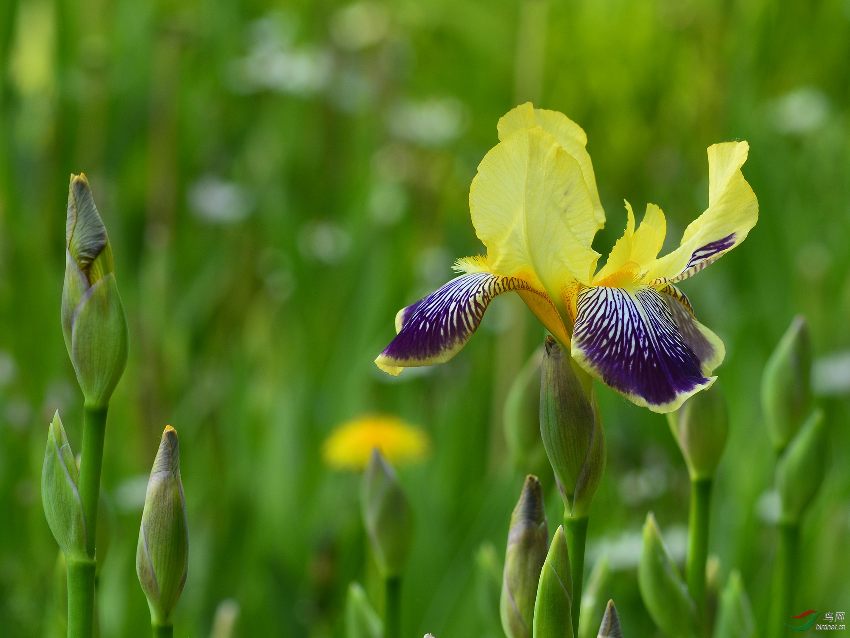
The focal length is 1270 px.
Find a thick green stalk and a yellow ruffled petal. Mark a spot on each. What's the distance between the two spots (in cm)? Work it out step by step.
Thick green stalk: pixel (698, 546), depth ~ 37.5 cm
Yellow ruffled petal: pixel (534, 212), depth ~ 31.3 cm
Gap in the image plane ~ 10.8 cm
Depth gap = 37.5 - 31.3 = 6.2 cm
Straight-line distance = sqrt(gap in the image plane**2 + depth gap**2) = sqrt(10.8**2 + 6.2**2) = 12.5 cm
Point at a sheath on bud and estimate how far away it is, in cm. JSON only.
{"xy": [91, 300], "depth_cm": 30.3}
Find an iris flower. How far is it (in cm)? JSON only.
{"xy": [565, 276], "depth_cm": 32.1}
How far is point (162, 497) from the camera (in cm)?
31.1
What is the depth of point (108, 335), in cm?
30.5
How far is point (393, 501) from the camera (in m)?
0.420
